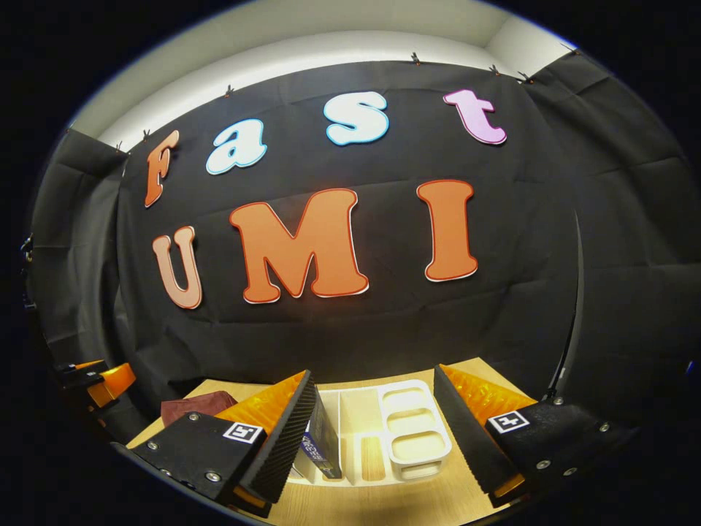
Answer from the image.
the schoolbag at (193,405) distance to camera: 42.4cm.
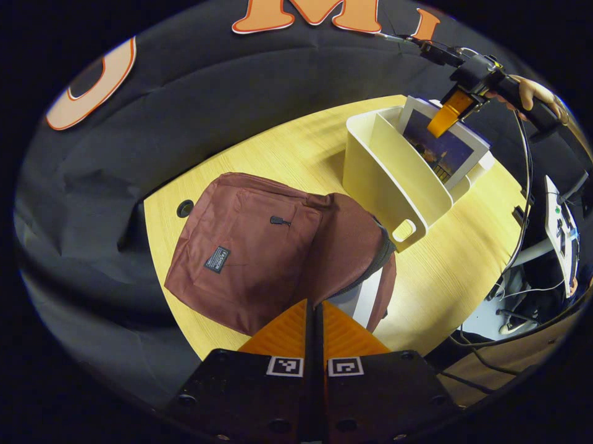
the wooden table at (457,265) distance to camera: 31.6cm.
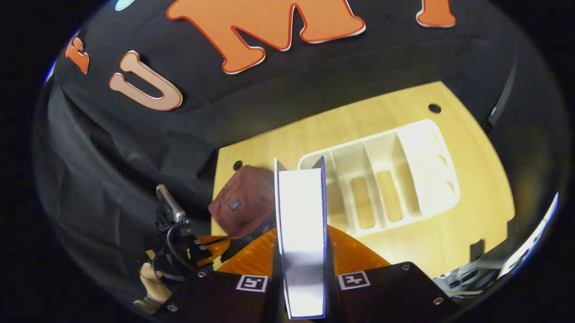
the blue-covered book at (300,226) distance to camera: 10.9cm.
